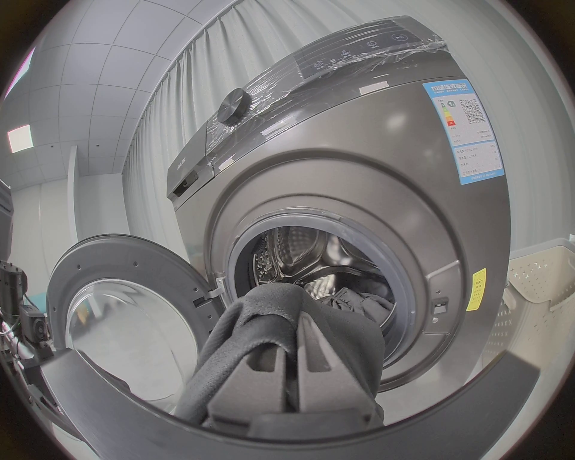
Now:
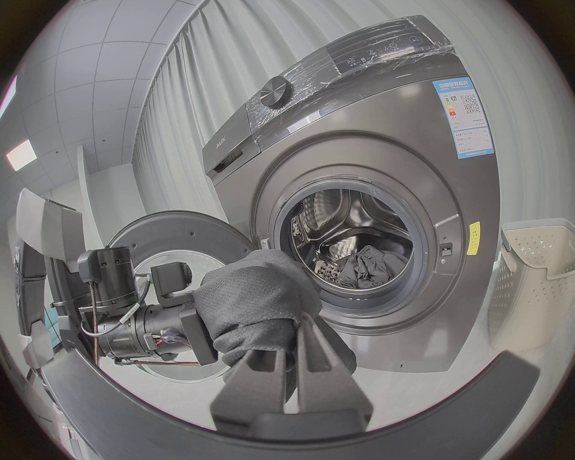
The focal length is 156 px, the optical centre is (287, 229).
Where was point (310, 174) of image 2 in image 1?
[266, 206]
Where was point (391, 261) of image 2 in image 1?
[371, 308]
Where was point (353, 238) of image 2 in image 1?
[331, 276]
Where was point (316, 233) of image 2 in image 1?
[290, 269]
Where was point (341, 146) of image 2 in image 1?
[302, 171]
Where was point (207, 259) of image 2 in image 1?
[151, 295]
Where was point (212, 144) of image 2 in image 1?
[175, 165]
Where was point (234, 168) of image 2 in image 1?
[191, 193]
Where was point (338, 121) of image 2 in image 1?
[299, 138]
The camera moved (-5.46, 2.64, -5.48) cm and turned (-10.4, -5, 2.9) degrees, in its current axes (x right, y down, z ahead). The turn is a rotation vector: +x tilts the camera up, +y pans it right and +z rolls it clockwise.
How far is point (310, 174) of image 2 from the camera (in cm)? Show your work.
In image 1: (266, 206)
Lens distortion: small
Without the rotation = (266, 206) rotated by (10.4, 5, -2.9) degrees = (277, 177)
Shift in x = 277 − 310 = -33 px
Pixels from centre = 277 − 287 = -10 px
Depth = (focal length × move right − pixels from centre × move ahead) / shift = (156 × (-5.46) − (-10) × (-5.48)) / (-33) = (-851.76 − 54.8) / (-33) = -906.56 / (-33) = 27.5 cm
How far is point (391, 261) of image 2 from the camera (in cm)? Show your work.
In image 1: (371, 308)
Lens distortion: too large to triangulate
Depth by eye ≈ 38.5 cm
